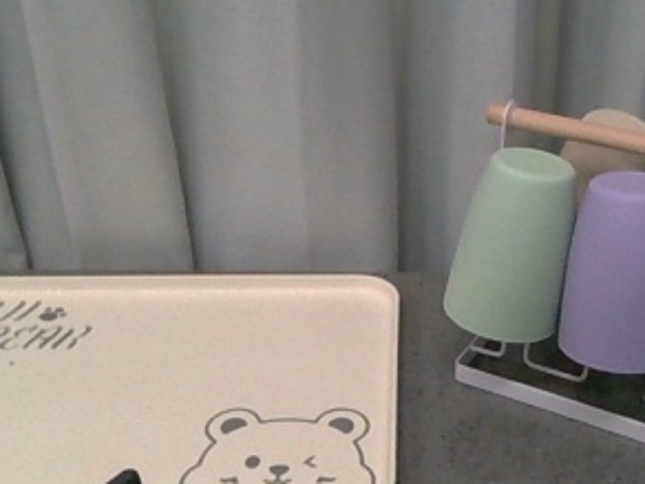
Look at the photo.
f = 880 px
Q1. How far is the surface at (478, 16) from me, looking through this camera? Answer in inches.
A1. 25.8 in

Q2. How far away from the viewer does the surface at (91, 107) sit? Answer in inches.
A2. 27.6 in

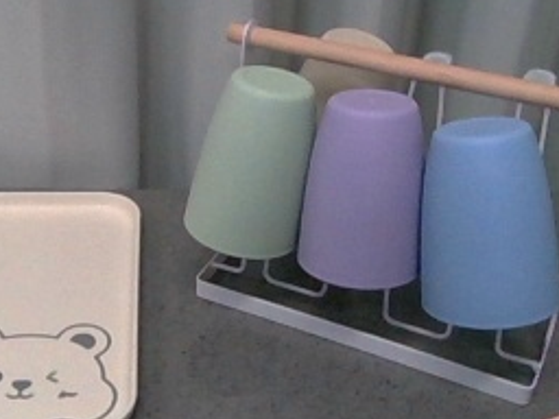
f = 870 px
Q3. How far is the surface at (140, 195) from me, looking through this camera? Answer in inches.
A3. 28.6 in

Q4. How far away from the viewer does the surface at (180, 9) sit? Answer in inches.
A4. 27.3 in

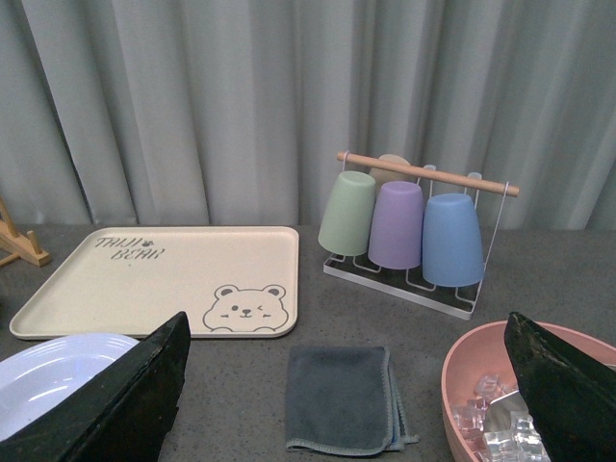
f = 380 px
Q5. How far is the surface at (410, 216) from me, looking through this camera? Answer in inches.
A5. 19.7 in

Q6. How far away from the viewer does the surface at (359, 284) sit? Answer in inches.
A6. 23.1 in

